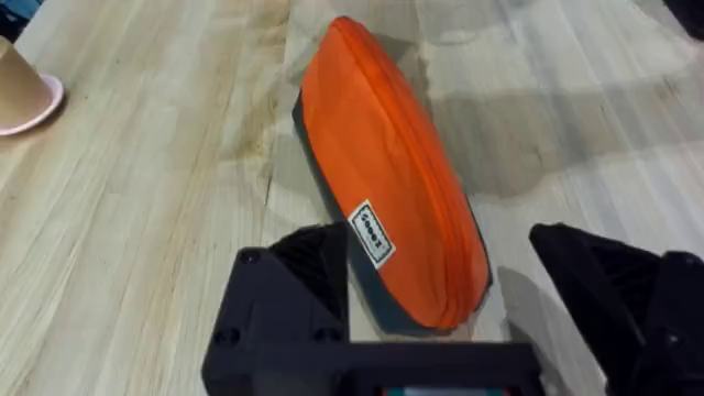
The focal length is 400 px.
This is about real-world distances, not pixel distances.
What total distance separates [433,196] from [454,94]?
0.183 meters

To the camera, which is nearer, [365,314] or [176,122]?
[365,314]

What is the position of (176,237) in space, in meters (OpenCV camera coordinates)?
(-0.127, 0.026, 0.296)

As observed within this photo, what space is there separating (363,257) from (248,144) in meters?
0.163

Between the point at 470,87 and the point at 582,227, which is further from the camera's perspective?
the point at 470,87

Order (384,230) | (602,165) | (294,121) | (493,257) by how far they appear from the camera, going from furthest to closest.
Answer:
(294,121), (602,165), (493,257), (384,230)

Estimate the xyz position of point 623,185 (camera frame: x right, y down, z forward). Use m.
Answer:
(0.198, -0.012, 0.289)

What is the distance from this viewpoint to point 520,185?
296 mm

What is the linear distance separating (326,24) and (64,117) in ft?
0.889

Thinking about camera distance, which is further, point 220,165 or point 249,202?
point 220,165

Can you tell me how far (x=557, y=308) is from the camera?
0.807 feet

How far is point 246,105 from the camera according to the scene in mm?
367

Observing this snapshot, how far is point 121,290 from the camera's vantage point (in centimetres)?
27.6

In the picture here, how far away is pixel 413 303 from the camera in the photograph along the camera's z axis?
0.709 ft

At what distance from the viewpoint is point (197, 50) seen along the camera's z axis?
1.370ft

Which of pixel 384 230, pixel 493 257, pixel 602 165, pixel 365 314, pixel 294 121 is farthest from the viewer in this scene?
pixel 294 121

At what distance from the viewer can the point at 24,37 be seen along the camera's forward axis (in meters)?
0.457

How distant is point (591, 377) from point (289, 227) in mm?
208

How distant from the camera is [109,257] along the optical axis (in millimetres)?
291

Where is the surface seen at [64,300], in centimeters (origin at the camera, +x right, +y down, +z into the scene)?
(-19.6, 6.8, 27.6)

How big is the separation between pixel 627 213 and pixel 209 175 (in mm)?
311

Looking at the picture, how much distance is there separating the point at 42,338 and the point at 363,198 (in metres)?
0.231

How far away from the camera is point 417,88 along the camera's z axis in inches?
14.18
